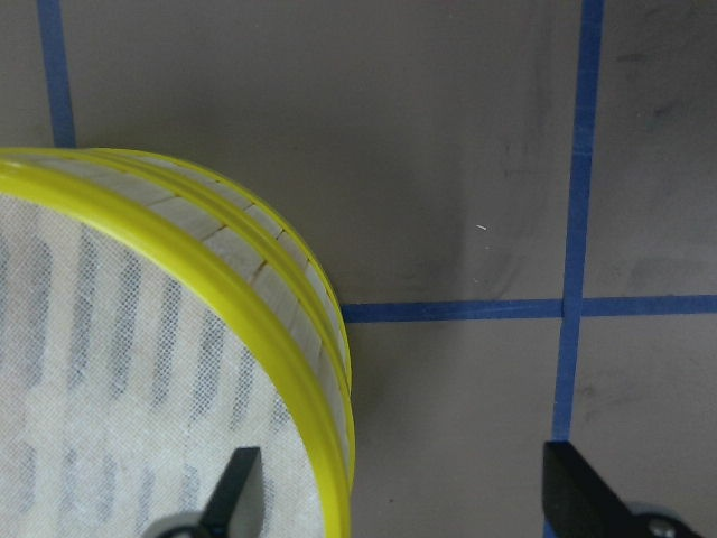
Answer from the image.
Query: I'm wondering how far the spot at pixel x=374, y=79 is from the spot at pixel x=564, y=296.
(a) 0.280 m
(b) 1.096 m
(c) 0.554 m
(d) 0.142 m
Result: d
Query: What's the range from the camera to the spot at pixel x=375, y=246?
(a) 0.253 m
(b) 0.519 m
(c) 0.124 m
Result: a
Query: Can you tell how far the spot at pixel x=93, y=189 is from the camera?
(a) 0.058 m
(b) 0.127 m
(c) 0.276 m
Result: b
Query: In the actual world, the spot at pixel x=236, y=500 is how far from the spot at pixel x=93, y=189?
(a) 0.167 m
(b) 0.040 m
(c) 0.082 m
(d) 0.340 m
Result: c
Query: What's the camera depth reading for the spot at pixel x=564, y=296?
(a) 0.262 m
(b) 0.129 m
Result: a
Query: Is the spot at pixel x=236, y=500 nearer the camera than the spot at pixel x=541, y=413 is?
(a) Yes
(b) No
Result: a
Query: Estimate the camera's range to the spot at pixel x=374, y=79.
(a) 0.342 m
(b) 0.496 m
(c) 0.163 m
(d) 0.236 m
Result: d
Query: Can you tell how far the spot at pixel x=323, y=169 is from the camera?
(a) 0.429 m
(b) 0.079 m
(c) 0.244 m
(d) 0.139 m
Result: c
